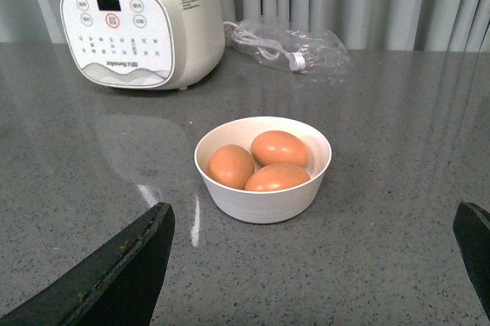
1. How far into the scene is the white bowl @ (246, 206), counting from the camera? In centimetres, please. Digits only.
26.9
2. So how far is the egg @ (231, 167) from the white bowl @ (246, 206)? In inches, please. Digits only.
1.6
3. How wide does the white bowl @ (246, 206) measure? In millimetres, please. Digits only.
109
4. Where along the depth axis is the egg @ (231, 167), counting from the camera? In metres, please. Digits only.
0.294
